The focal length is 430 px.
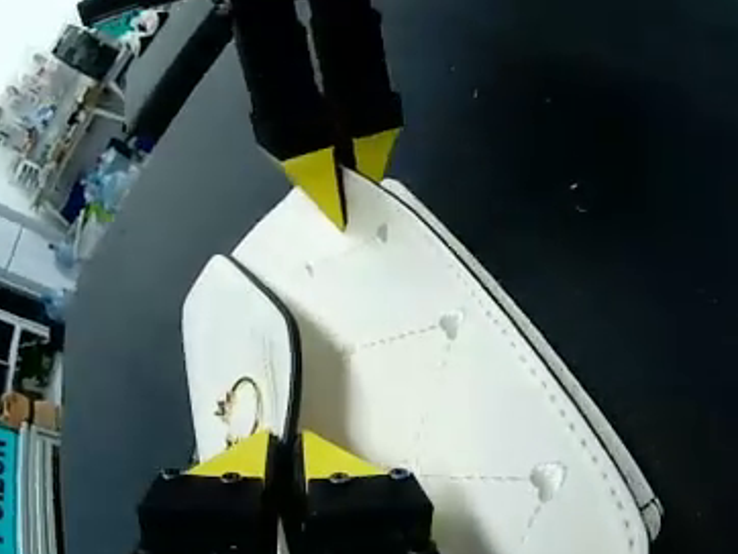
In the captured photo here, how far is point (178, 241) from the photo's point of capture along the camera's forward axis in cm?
38.5

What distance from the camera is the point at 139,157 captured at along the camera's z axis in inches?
141.92

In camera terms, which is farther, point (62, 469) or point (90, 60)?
point (90, 60)

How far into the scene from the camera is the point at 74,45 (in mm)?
2959

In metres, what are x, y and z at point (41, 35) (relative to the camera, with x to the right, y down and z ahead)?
(-3.156, -2.545, 2.923)

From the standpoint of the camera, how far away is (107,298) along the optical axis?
1.606ft

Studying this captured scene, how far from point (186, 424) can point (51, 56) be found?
15.178 feet

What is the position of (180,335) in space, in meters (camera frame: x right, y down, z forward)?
(-0.147, 0.046, 0.315)

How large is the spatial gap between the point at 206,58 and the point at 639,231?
0.991 metres

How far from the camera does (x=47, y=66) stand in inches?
119.55

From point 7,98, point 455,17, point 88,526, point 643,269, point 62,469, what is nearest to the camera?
point 643,269

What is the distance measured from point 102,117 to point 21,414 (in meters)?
3.766

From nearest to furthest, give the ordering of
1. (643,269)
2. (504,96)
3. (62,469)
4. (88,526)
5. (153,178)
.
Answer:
(643,269)
(504,96)
(88,526)
(62,469)
(153,178)

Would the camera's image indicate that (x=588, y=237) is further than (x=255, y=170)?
No

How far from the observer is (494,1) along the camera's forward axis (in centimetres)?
22.4

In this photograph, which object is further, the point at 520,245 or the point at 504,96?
the point at 504,96

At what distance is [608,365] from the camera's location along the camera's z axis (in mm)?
130

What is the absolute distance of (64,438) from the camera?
43.7 cm

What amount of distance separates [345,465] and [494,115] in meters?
0.174

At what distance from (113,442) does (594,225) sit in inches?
16.11

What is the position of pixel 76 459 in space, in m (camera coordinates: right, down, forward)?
(-0.328, 0.216, 0.382)

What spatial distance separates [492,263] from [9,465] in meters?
1.025

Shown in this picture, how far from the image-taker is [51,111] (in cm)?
328.1
